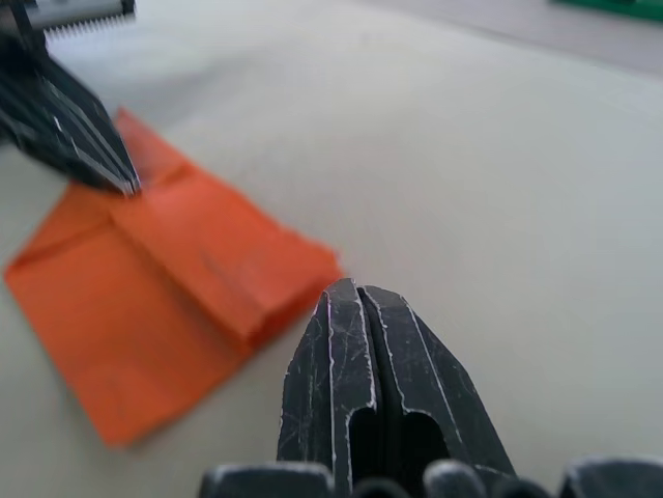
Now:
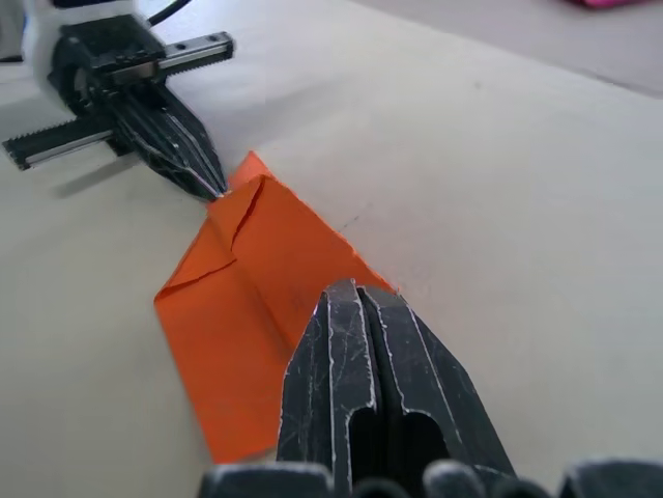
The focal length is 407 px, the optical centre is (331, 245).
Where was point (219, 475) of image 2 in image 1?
on the gripper
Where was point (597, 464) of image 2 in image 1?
on the gripper
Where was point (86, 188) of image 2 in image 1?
out of view
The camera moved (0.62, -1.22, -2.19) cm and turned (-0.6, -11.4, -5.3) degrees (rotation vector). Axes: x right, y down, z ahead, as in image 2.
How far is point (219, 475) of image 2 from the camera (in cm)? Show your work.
Same point in image 1: it moves with the camera, so can't triangulate
Estimated depth ≈ 4.7 cm
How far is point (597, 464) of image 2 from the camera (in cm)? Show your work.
Same point in image 1: it moves with the camera, so can't triangulate
Estimated depth ≈ 4.5 cm
